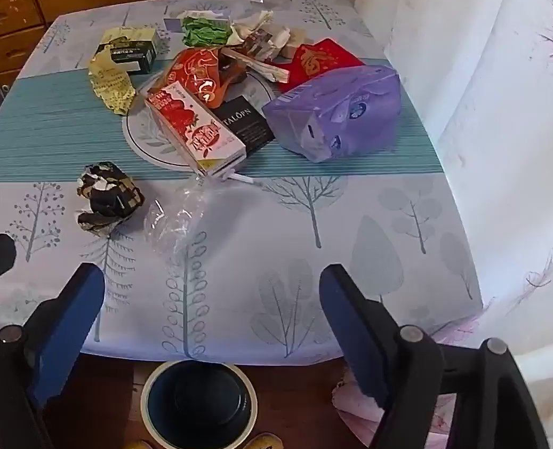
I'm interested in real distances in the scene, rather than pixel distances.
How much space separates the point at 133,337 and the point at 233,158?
0.206 metres

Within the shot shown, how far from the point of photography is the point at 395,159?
394mm

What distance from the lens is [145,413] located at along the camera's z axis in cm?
58.3

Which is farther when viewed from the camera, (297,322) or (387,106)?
(387,106)

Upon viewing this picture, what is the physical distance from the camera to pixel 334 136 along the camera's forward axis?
30.9cm

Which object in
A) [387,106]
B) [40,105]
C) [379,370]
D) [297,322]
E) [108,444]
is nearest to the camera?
[379,370]

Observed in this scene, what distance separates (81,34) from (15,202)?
1.278 ft

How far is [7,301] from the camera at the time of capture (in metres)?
0.261

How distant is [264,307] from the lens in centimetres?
30.0

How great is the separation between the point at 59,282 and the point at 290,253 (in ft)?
0.789

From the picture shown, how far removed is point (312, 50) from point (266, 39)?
70mm

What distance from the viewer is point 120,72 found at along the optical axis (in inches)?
15.37

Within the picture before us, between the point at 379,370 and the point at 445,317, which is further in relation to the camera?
the point at 445,317

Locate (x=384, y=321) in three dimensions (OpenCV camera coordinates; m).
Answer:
(0.034, 0.030, 0.094)

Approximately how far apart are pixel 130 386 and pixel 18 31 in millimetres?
1173

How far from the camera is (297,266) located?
0.322 metres

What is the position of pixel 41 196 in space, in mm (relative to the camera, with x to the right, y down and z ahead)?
(-280, -26, 322)

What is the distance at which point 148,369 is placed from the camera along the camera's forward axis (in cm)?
84.4

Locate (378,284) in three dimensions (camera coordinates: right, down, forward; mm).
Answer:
(105, 62, 321)

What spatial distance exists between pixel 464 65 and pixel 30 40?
1.159 metres

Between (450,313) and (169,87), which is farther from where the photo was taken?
(169,87)

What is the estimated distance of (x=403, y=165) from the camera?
392 mm

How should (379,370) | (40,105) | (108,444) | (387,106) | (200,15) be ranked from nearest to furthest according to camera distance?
(379,370)
(387,106)
(40,105)
(200,15)
(108,444)
